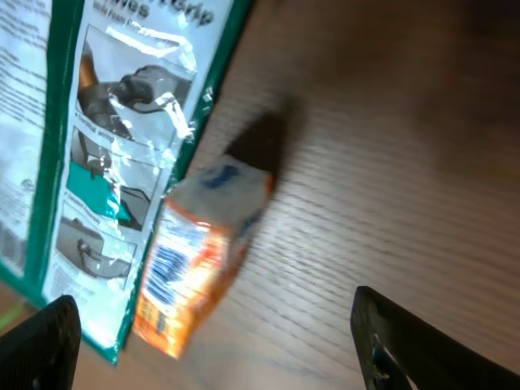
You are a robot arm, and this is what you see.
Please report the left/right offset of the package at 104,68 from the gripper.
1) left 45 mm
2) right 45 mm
1
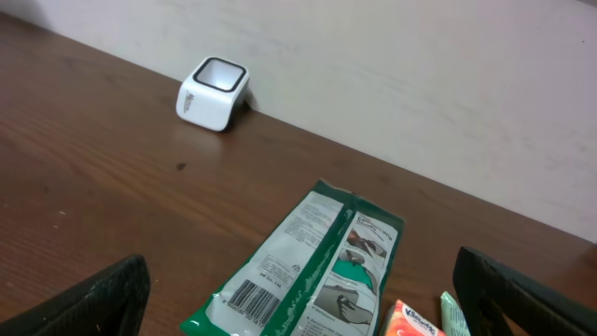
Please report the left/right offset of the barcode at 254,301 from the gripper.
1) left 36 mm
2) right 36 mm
1
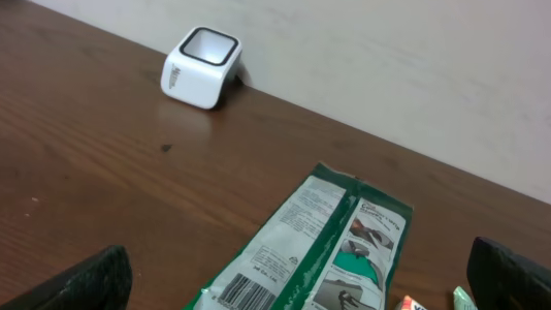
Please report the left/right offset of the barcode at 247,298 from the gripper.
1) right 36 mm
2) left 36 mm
2
